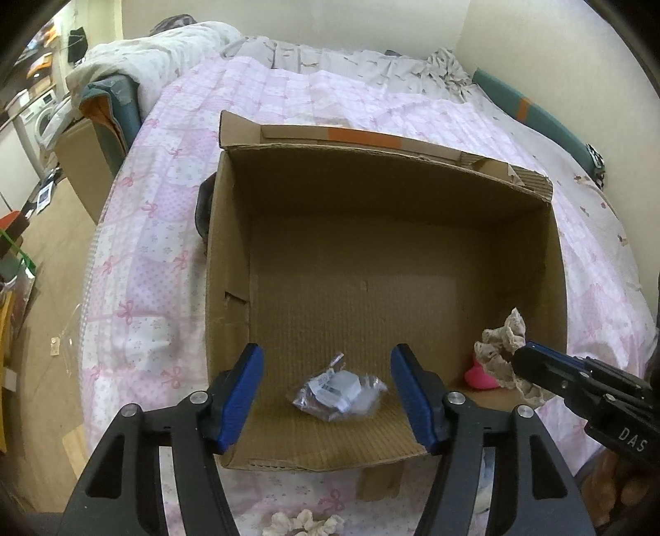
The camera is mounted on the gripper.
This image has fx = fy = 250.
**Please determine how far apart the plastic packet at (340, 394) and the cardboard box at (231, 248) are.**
0.134 m

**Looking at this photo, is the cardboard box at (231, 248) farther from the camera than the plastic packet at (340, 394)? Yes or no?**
no

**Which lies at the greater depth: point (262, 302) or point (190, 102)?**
point (190, 102)

